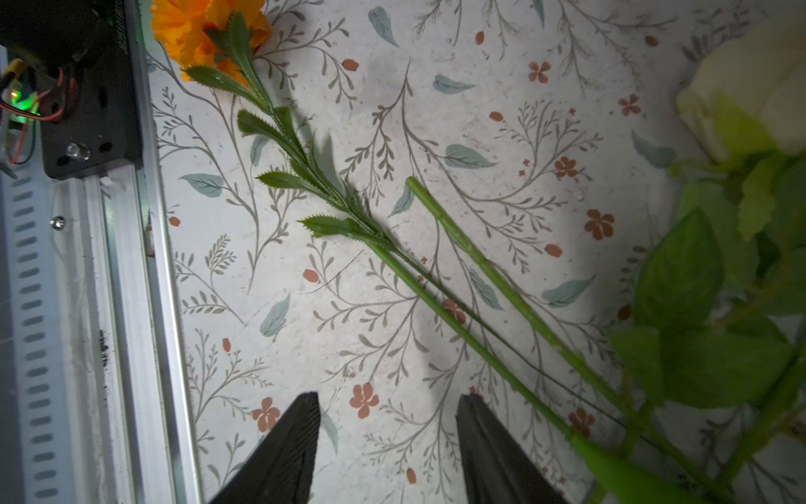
Right now, the marigold stem located at (433, 303) is 7 cm from the gripper tips.
